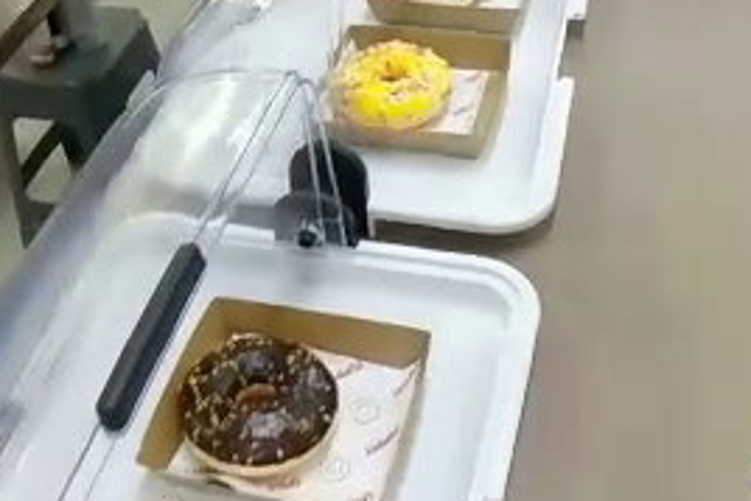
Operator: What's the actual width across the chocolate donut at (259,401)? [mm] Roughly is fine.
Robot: 87
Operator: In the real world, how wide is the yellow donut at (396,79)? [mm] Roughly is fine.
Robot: 87
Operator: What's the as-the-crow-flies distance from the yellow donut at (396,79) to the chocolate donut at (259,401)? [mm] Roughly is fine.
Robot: 318
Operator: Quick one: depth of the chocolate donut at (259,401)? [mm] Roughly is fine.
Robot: 575
